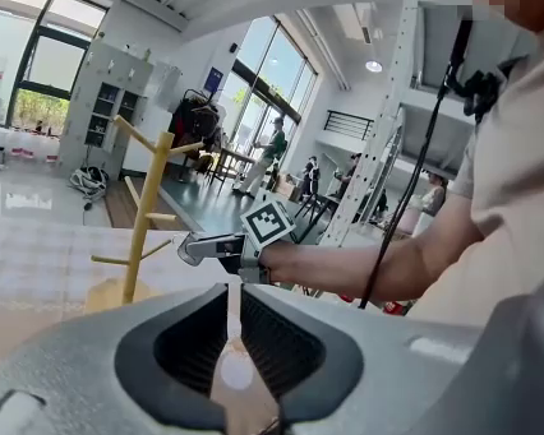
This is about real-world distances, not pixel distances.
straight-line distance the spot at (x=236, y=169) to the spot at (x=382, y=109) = 3923 mm
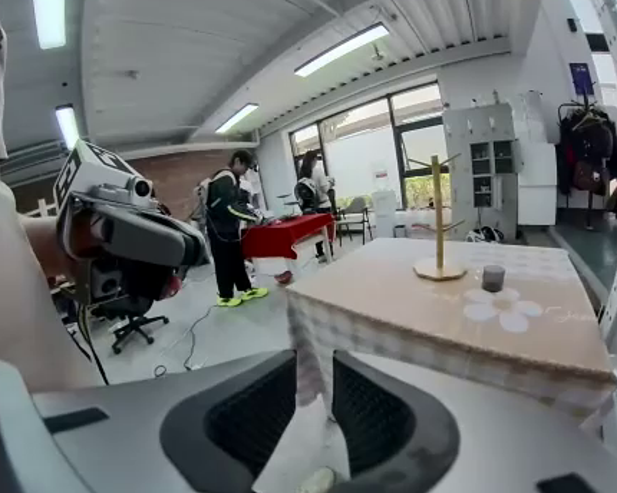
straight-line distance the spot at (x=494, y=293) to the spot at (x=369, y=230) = 3426 mm
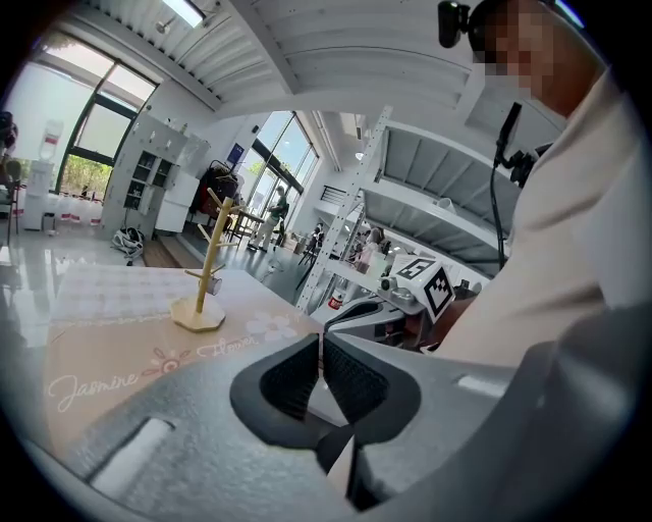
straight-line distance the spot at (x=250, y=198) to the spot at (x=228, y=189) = 1697 mm
